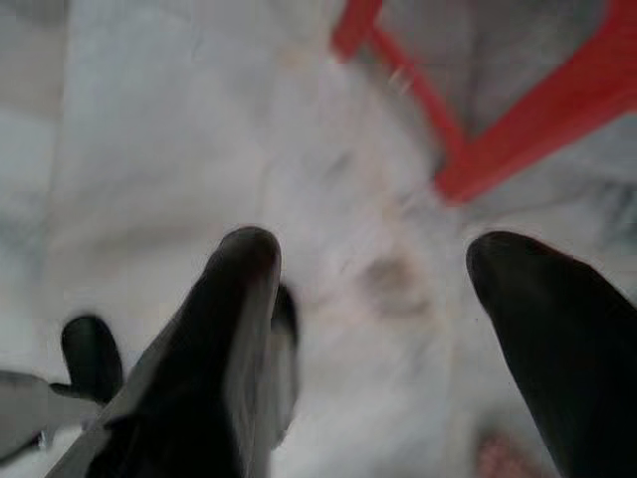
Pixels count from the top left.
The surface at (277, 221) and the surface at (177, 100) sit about 9.8 in from each other.
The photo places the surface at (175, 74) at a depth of 25.1 in.
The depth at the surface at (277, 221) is 25.0 in.
